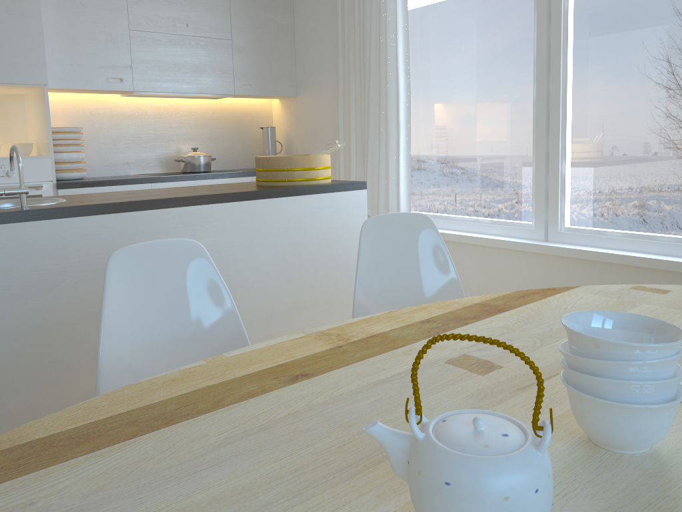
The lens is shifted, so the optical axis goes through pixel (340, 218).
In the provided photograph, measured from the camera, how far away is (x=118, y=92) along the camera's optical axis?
4183mm

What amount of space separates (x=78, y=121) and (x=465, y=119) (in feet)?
9.03

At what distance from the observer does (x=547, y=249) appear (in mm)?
3271

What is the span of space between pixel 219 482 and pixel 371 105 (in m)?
3.63

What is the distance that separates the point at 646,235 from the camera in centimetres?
298

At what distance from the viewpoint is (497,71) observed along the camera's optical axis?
11.7 feet

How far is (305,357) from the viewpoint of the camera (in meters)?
1.14

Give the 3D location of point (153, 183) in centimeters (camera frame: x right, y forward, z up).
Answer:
(-129, 407, 24)

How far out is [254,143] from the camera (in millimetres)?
5234

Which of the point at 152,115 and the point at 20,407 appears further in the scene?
the point at 152,115

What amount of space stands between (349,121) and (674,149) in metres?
2.21

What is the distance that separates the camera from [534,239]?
3454 mm

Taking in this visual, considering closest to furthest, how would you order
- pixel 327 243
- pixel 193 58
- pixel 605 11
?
pixel 327 243 → pixel 605 11 → pixel 193 58

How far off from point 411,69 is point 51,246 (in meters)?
2.80

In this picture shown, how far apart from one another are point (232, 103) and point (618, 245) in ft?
10.8

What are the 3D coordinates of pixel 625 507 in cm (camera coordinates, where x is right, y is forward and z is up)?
(31, 65, -32)

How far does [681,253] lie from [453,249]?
136 cm

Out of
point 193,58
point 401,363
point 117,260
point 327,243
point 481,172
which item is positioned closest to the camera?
point 401,363

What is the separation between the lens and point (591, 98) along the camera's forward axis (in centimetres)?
314

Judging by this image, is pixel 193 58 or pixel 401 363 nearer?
pixel 401 363

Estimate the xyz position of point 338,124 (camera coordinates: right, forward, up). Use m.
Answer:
(-0.02, 4.50, 0.72)

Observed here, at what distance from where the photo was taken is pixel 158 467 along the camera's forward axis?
760mm

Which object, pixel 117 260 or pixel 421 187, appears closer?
pixel 117 260
